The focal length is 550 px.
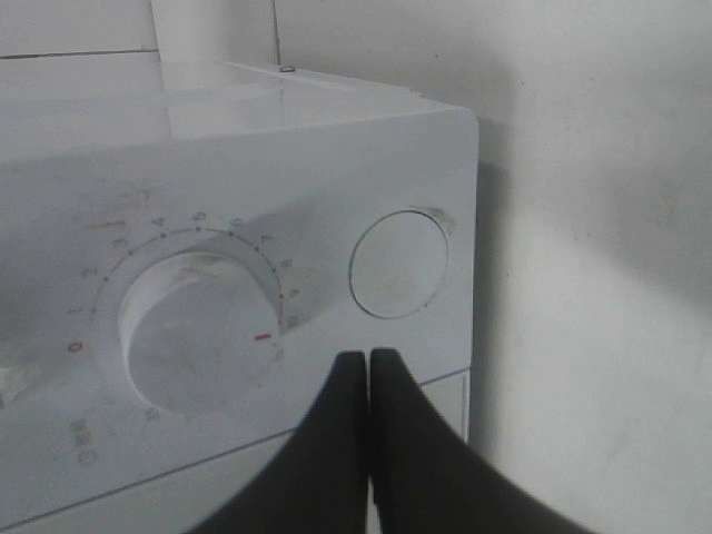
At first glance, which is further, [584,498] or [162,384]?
[584,498]

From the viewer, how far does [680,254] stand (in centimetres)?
13.0

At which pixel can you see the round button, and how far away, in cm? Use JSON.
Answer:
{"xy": [399, 266], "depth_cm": 16.8}

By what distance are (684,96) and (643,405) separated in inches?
3.03

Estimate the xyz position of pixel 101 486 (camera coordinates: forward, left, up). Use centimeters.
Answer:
(15.1, 6.8, -6.5)

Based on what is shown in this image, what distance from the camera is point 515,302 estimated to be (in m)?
0.19

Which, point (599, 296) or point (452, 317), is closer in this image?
point (599, 296)

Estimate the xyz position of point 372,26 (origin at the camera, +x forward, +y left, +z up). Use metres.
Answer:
(0.251, -0.007, 0.099)

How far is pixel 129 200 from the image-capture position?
12.9cm

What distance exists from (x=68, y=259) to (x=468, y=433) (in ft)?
0.53

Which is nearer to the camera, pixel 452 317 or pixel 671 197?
pixel 671 197

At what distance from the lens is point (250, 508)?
6.2cm

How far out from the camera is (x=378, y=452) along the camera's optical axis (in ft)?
0.30

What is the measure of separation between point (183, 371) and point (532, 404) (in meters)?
0.11

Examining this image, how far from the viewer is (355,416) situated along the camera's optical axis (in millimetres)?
89

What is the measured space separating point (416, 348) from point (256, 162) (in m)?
0.08

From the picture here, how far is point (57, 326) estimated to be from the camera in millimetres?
131

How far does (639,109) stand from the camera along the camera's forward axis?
0.14m
